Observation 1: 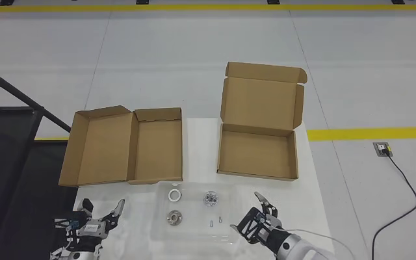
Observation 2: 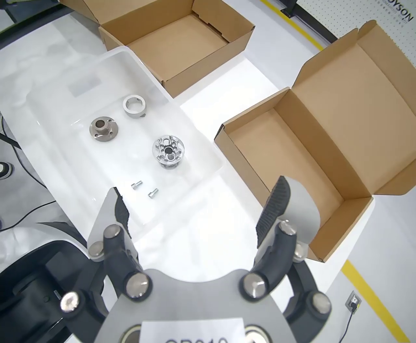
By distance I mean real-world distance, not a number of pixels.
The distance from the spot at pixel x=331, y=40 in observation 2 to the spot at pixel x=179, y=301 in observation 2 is 210 centimetres.
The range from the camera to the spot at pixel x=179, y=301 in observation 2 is 5 centimetres.
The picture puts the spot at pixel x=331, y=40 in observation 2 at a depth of 126 centimetres.
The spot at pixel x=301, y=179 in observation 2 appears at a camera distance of 37 centimetres.
